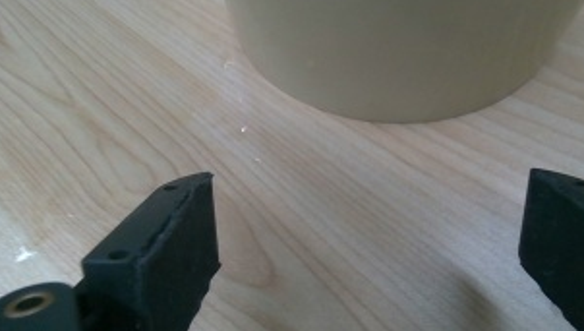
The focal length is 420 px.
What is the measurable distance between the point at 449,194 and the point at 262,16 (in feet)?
0.259

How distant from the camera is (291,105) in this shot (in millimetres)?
150

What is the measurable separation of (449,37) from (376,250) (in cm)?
6.3

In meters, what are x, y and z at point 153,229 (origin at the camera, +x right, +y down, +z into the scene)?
(-0.020, 0.009, 0.064)

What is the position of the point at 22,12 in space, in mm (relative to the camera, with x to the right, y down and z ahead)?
(-115, -65, 191)

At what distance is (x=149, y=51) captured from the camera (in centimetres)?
17.1

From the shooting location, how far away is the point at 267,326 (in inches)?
4.46

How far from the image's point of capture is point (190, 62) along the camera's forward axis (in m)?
0.166

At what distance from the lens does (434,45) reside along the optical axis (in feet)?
0.366

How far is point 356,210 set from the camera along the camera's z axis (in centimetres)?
12.7

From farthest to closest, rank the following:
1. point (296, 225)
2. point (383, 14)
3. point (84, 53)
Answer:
point (84, 53)
point (296, 225)
point (383, 14)

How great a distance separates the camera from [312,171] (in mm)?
136

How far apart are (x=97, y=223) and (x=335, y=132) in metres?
0.080

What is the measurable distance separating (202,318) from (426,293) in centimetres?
6.2

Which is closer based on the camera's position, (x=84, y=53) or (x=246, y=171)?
(x=246, y=171)

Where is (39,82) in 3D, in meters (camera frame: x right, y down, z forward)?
(-0.095, -0.032, 0.168)

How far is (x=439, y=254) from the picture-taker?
0.117 meters

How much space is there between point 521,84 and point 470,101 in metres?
0.024

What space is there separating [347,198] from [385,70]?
0.040 metres

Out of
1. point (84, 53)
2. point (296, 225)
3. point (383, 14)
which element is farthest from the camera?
point (84, 53)

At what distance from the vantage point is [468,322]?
0.107m

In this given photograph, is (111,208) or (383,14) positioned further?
(111,208)

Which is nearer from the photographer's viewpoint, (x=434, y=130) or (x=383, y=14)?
(x=383, y=14)
